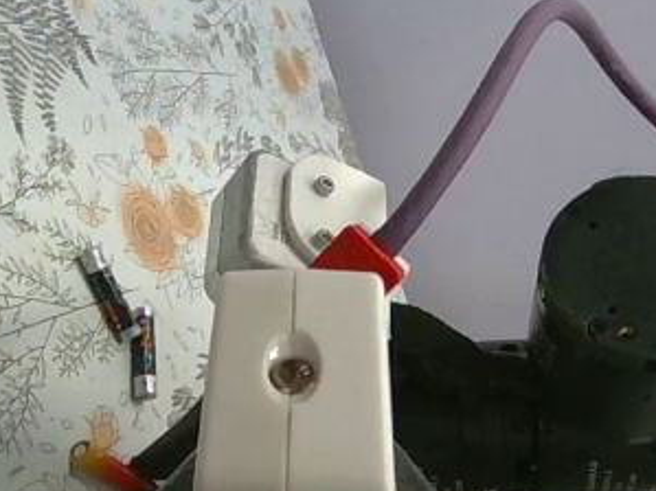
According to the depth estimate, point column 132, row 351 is 38.0 centimetres from the camera.
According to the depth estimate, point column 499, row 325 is 78.9 centimetres from the camera.
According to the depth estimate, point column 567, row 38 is 75.8 centimetres from the camera.
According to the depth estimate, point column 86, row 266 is 36.9 centimetres from the camera.
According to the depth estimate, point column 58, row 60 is 40.7 centimetres from the camera.
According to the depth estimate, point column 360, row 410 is 8.4 centimetres from the camera.
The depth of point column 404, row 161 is 81.4 centimetres.
